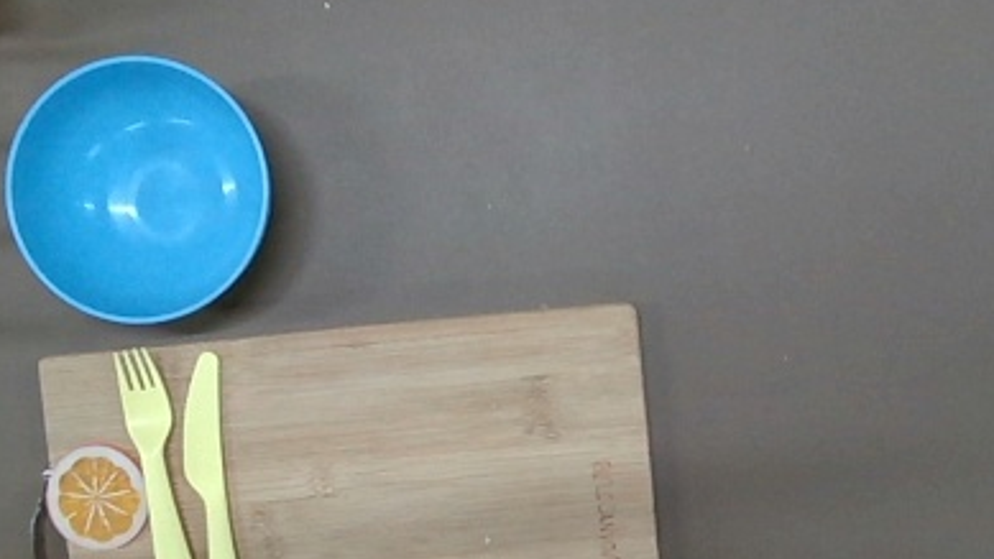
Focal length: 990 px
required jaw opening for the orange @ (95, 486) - 54 mm
